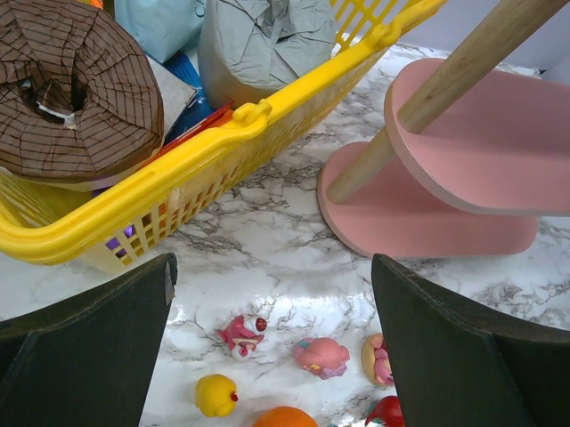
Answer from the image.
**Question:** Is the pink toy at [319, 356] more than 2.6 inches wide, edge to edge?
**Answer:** No.

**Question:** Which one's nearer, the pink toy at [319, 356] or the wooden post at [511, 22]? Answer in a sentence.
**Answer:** Depth-wise, of the pink toy at [319, 356] and the wooden post at [511, 22], the nearer is the wooden post.

